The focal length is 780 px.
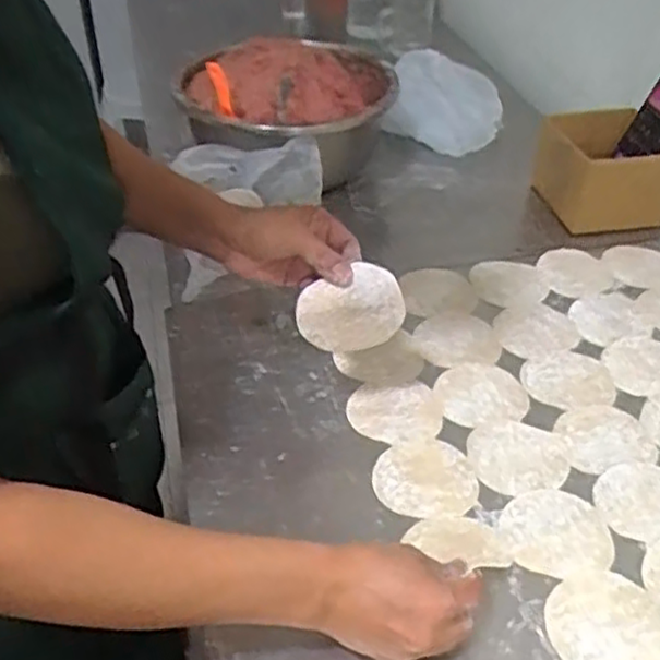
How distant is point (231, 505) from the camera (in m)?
0.648

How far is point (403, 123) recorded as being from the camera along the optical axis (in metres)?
1.043

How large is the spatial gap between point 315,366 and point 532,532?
0.255 metres

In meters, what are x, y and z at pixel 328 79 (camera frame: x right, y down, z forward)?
(-0.001, -0.327, 1.007)

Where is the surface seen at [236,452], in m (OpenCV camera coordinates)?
(-0.081, 0.106, 0.680)

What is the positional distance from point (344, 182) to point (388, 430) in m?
0.438

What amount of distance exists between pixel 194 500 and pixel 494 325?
35.5 centimetres

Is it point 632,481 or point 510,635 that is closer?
point 510,635

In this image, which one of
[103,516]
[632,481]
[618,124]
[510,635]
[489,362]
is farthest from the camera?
[618,124]

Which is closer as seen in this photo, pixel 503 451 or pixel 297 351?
pixel 503 451

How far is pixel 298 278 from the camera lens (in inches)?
26.12

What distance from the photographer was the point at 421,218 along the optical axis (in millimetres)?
1025

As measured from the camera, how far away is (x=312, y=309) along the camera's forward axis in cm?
61.8

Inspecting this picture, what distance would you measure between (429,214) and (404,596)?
62.2cm

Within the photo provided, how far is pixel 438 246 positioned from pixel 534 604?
553 millimetres

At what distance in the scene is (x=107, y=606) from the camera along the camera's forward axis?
437mm

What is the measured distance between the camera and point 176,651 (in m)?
0.697

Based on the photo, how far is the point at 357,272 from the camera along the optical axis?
0.607 metres

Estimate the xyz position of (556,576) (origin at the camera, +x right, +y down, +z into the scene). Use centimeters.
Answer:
(17.0, 18.5, 58.4)

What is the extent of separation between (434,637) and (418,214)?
63.0 cm

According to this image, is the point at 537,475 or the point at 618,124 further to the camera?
the point at 618,124

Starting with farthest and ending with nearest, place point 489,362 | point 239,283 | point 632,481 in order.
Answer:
point 239,283 > point 489,362 > point 632,481

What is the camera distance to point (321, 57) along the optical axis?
979 millimetres
